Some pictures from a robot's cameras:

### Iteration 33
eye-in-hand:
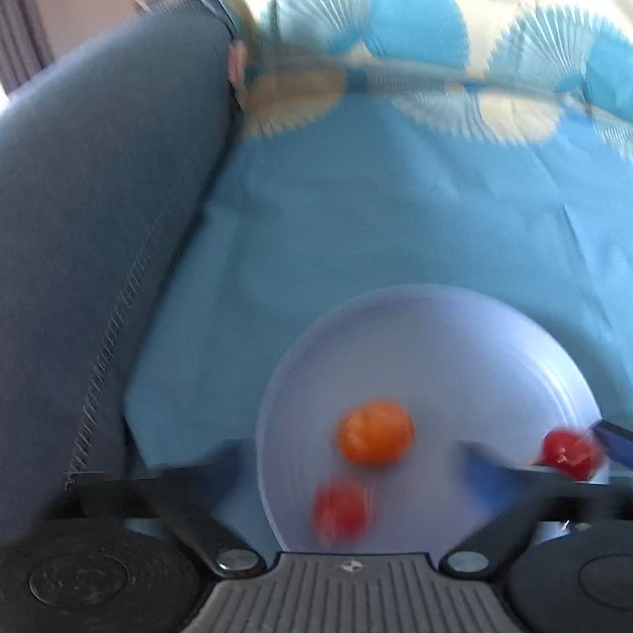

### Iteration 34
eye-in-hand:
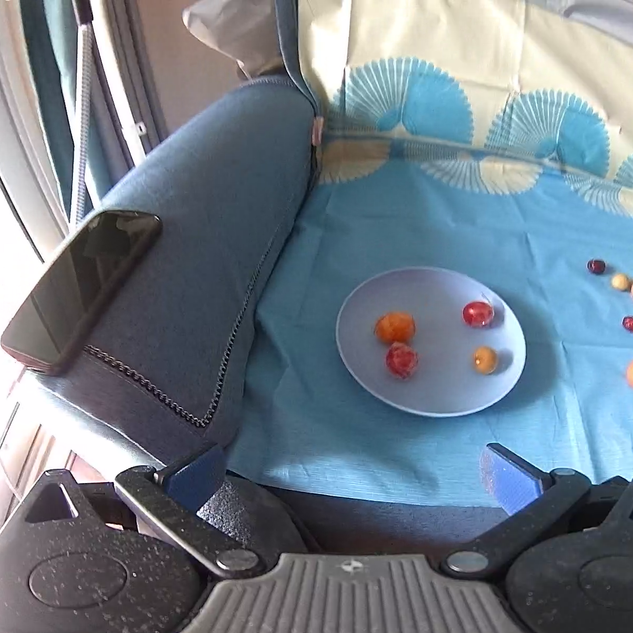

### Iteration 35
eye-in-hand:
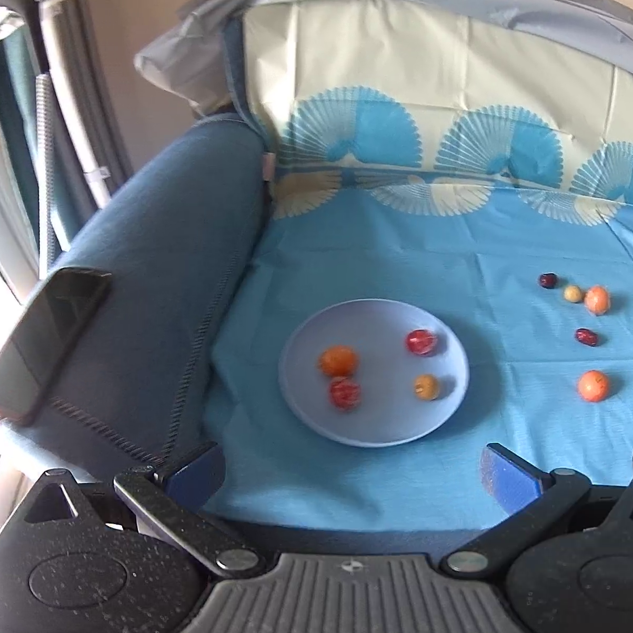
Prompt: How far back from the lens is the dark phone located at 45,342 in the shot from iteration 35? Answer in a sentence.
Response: The dark phone located at 45,342 in the shot from iteration 35 has a depth from the camera of 9.8 inches.

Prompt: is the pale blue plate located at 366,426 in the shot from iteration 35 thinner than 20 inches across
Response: yes

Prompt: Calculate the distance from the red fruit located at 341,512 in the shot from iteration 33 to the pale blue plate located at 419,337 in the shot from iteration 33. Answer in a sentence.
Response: The pale blue plate located at 419,337 in the shot from iteration 33 lies at a distance from the red fruit located at 341,512 in the shot from iteration 33 of about 4.7 inches.

